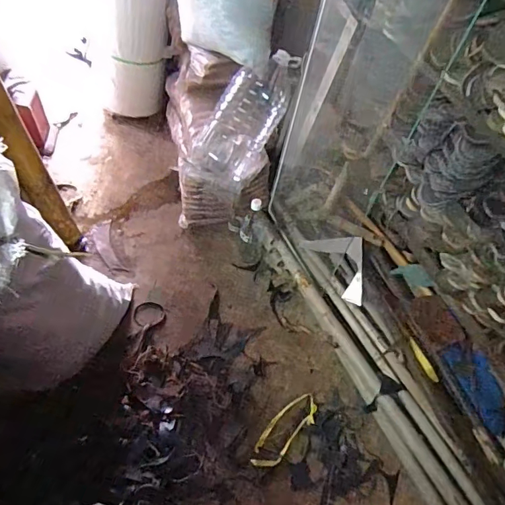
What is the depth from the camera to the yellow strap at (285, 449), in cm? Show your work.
Edges: (313, 397), (253, 466)
True span across the view: about 25.8 cm
Span in the image = sqrt((313 - 253)^2 + (466 - 397)^2) = 91 px
Focal length: about 450 px
Distance = focal length * true span / span in the image = 450 * 25.8 / 91 = 127.6 cm
